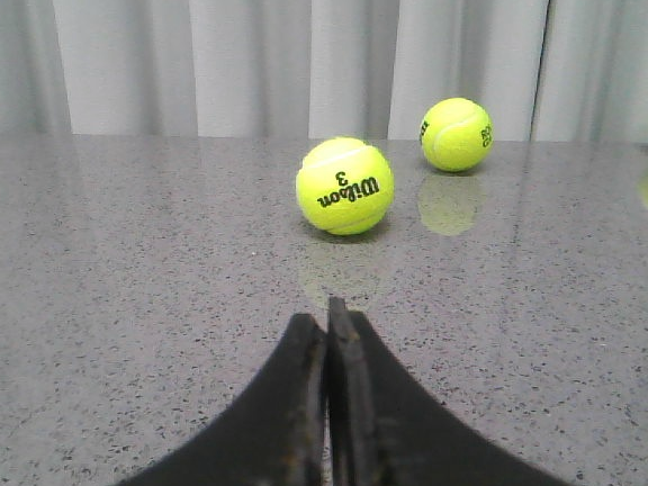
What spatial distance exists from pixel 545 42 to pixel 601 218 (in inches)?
10.62

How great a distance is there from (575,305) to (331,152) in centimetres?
17.5

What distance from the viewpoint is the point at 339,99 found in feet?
2.06

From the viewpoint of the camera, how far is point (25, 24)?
0.62 m

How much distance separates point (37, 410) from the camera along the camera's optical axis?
0.23 meters

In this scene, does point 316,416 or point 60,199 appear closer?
point 316,416

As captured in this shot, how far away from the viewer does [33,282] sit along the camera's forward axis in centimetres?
33.3

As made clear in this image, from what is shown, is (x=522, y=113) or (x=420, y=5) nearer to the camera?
(x=420, y=5)

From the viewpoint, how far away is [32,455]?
0.695 ft

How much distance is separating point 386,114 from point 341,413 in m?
0.57

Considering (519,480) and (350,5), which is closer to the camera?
(519,480)

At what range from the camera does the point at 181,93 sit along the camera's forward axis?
64.3 cm

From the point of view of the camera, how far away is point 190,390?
243 millimetres

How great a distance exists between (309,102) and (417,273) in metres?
0.35

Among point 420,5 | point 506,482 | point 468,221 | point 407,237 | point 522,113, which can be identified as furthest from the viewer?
point 522,113

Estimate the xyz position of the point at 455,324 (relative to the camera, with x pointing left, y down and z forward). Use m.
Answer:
(-0.068, 0.042, 0.288)

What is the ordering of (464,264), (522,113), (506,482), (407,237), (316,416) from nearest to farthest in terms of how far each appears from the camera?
1. (506,482)
2. (316,416)
3. (464,264)
4. (407,237)
5. (522,113)

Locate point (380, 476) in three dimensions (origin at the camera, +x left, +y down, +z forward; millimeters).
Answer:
(-7, 28, 68)

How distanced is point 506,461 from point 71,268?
33.8cm

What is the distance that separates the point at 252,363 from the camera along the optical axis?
0.26 metres

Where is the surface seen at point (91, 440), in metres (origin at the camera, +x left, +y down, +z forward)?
(0.090, 0.076, 0.218)

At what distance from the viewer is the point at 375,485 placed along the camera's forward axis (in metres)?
0.07

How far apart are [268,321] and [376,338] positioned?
0.19m
